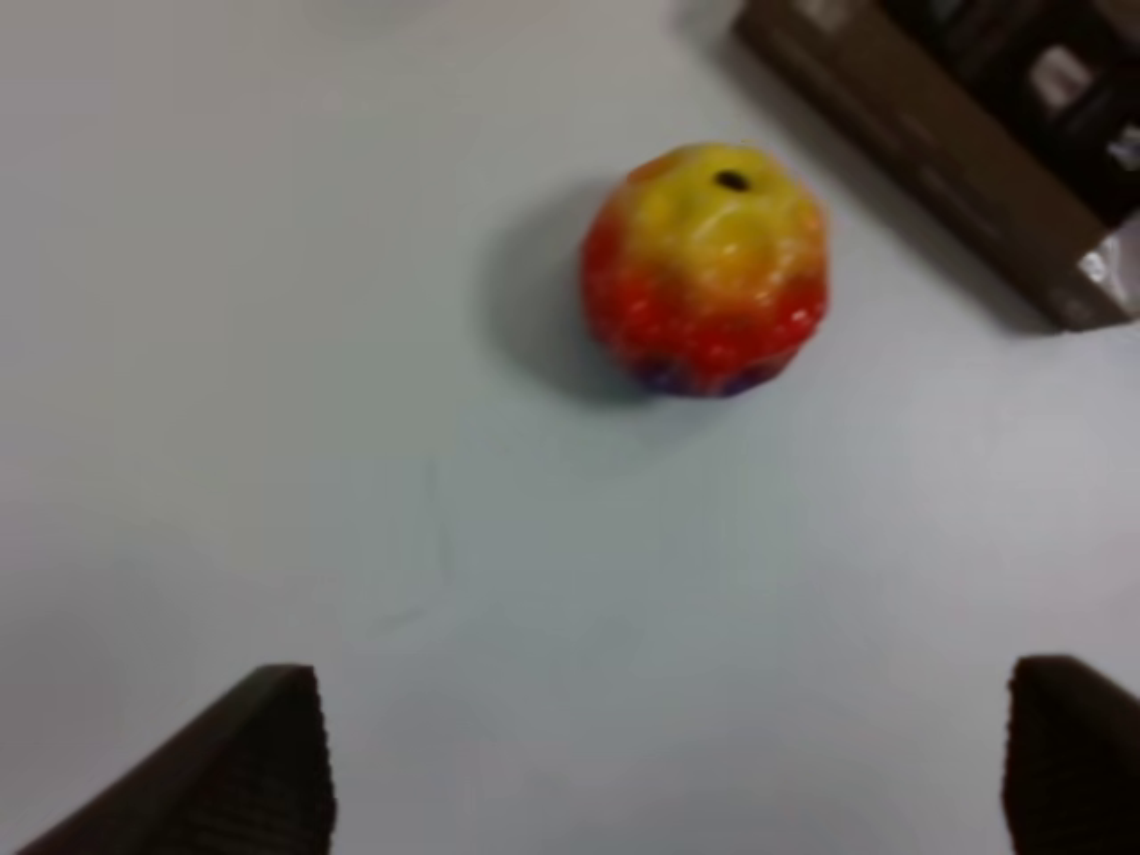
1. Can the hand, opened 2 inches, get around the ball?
no
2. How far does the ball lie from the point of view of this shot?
roughly 10.6 inches
